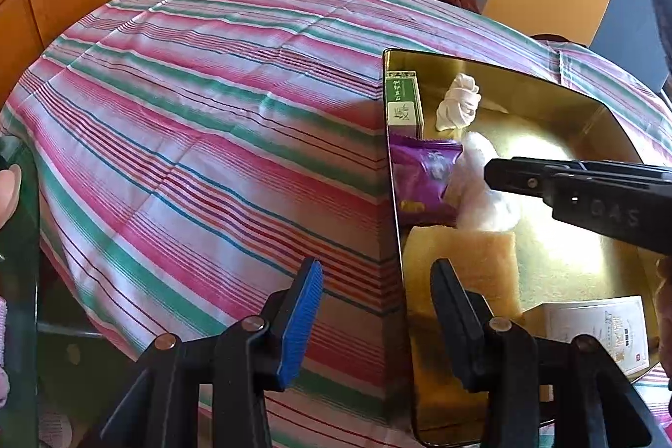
Moving the white card box located at <602, 329> toward the green box located at <404, 99>: is that a move to the left or to the right in this view? left
To get to the green box located at <404, 99>, what vertical direction in the photo does the white card box located at <602, 329> need to move in? up
The green box located at <404, 99> is fixed in place; which horizontal direction should the gold tray located at <569, 259> be shifted to reach it? left
Taking the rolled white cloth located at <458, 108> as the starting point, is the white card box located at <602, 329> up or down in the frame? down
To bring the white card box located at <602, 329> to the rolled white cloth located at <458, 108>, is the motion to the right or to the left in the image? left
The purple snack packet is fixed in place; which horizontal direction should the gold tray located at <569, 259> be shifted to reach it? left
